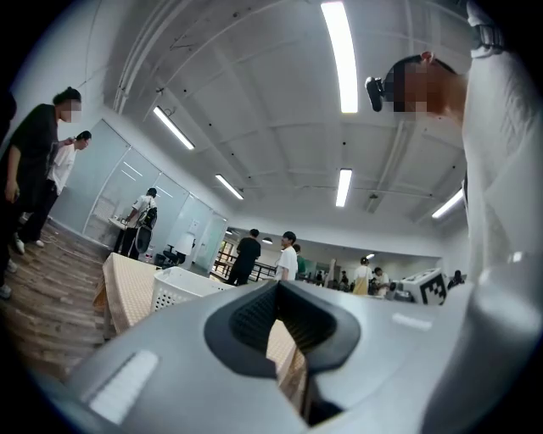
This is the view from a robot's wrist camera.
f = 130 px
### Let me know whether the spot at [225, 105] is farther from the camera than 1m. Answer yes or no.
Yes.

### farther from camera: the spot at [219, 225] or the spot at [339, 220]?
The spot at [219, 225].

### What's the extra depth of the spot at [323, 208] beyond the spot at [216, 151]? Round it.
Approx. 1.0m.

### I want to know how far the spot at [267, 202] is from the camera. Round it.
Approx. 4.9m.

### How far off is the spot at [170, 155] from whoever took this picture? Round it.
Approx. 2.7m.

